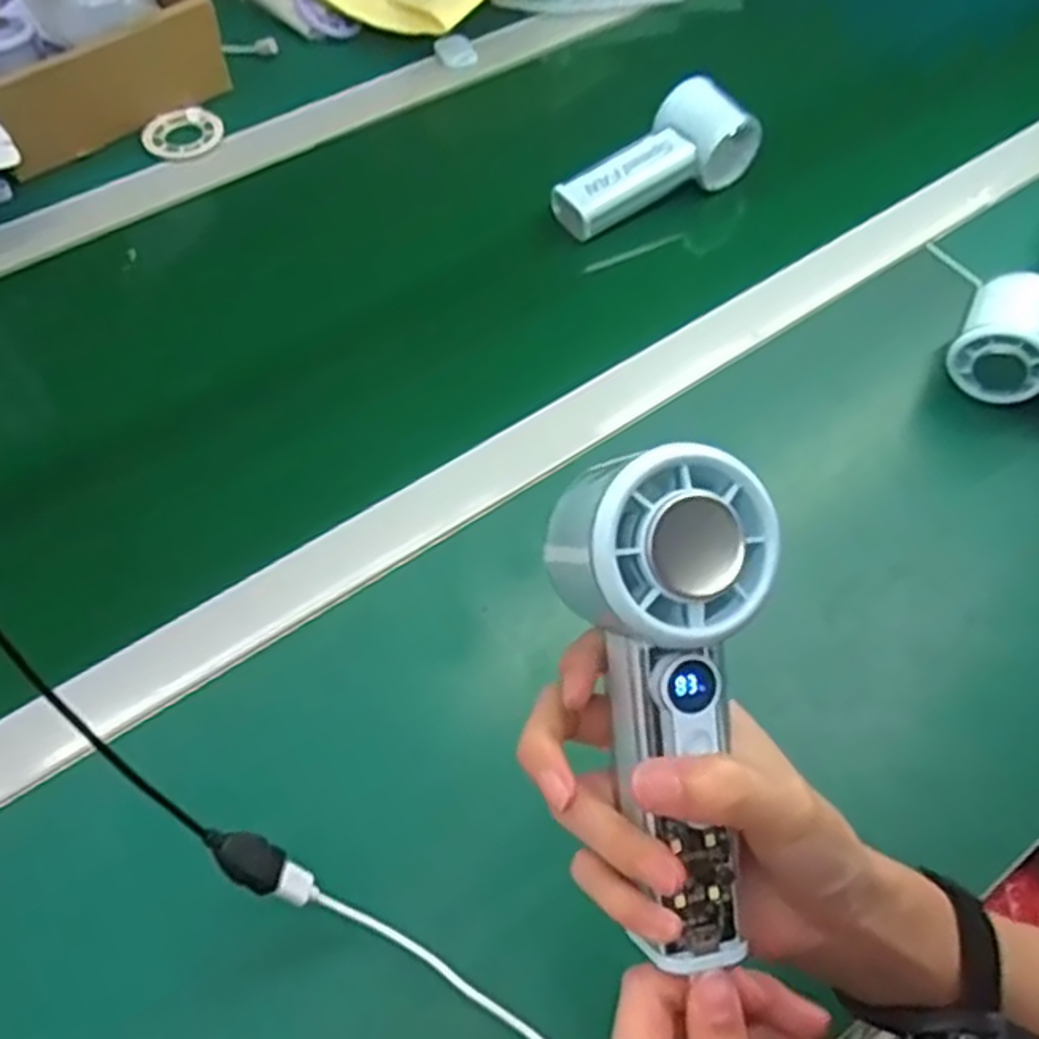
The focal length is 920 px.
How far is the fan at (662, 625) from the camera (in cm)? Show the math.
Endpoints: (624, 454), (740, 961)
True size ~ 15.8 cm
Size in the image = sqrt((740 - 624)**2 + (961 - 454)**2) = 520 px
Distance from the camera = focal length * true size / size in the image = 920 * 15.8 / 520 = 28.0 cm
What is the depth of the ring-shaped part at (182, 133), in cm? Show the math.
Endpoints: (141, 144), (224, 125)
True size ~ 6.4 cm
Size in the image = sqrt((224 - 141)**2 + (144 - 125)**2) = 85 px
Distance from the camera = focal length * true size / size in the image = 920 * 6.4 / 85 = 69.3 cm
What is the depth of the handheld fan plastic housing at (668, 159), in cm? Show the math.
Endpoints: (575, 239), (739, 105)
True size ~ 14.8 cm
Size in the image = sqrt((739 - 575)**2 + (239 - 105)**2) = 212 px
Distance from the camera = focal length * true size / size in the image = 920 * 14.8 / 212 = 64.2 cm
